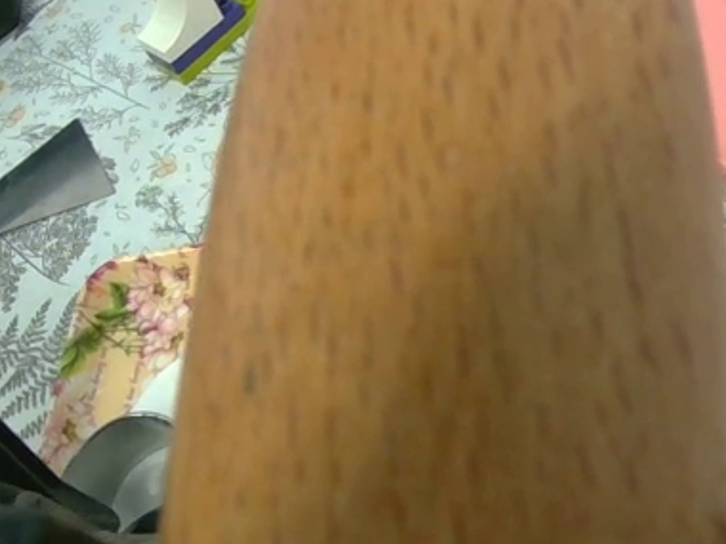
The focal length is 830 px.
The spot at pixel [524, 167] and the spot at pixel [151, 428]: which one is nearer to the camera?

the spot at pixel [524, 167]

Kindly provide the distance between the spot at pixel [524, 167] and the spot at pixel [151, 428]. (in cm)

36.7 cm

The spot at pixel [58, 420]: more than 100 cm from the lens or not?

no

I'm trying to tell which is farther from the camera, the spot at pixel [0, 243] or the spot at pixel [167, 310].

the spot at pixel [0, 243]

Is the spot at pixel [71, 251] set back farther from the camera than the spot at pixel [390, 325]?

yes

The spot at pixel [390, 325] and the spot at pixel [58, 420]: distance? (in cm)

41.8 cm

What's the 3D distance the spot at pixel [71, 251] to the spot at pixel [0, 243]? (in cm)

5.4 cm

